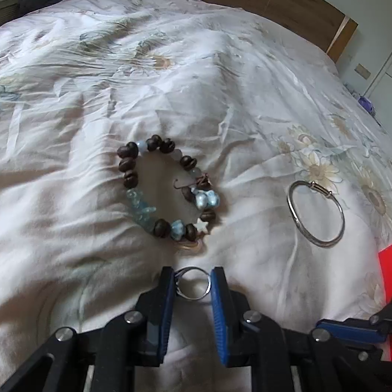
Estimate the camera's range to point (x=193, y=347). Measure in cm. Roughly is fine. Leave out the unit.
10
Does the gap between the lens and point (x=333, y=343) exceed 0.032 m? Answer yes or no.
yes
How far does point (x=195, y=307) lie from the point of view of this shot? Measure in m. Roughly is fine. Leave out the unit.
0.11
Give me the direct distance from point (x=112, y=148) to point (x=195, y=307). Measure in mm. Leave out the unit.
104
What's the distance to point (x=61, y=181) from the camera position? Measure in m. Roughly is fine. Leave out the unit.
0.12
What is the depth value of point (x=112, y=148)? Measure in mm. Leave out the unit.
130
